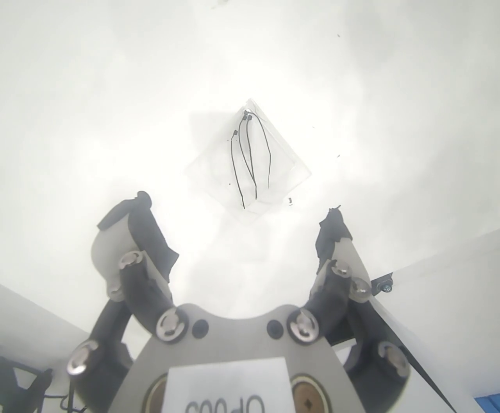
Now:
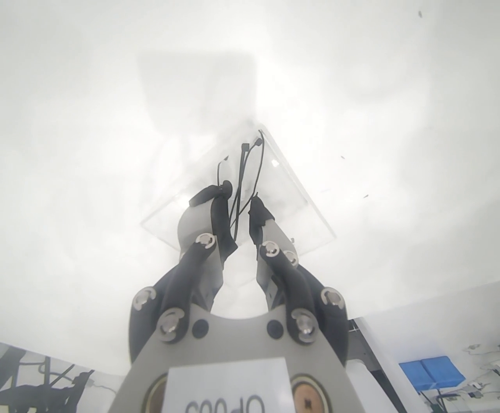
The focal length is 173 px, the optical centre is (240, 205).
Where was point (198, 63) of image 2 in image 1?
[215, 78]
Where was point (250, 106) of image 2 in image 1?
[247, 99]
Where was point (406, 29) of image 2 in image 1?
[333, 43]
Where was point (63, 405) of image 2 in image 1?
out of view
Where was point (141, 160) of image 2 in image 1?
[181, 142]
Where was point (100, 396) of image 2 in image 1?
out of view
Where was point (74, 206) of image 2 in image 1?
[135, 180]
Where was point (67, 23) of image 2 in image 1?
[147, 66]
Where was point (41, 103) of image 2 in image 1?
[126, 110]
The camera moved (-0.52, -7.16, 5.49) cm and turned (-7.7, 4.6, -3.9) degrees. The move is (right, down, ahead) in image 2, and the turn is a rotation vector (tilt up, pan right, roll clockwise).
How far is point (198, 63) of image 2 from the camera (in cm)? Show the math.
Same point in image 1: (215, 78)
Lens distortion: small
With the camera's turn undone = (215, 78) rotated by (7.7, -4.6, 3.9) degrees = (207, 34)
Disparity in y = 34 - 63 = -29 px
Pixels from centre = 34 - 205 = -171 px
Depth = (focal length * move down - pixels from centre * move ahead) / disparity = (173 * (-7.16) - (-171) * 5.49) / (-29) = (-1238.68 - (-938.79)) / (-29) = -299.89 / (-29) = 10.3 cm
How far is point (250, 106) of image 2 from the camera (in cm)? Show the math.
Same point in image 1: (247, 99)
Lens distortion: small
With the camera's turn undone = (247, 99) rotated by (7.7, -4.6, 3.9) degrees = (242, 65)
Disparity in y = 65 - 106 = -41 px
Pixels from centre = 65 - 205 = -140 px
Depth = (focal length * move down - pixels from centre * move ahead) / disparity = (173 * (-7.16) - (-140) * 5.49) / (-41) = (-1238.68 - (-768.6)) / (-41) = -470.08 / (-41) = 11.5 cm
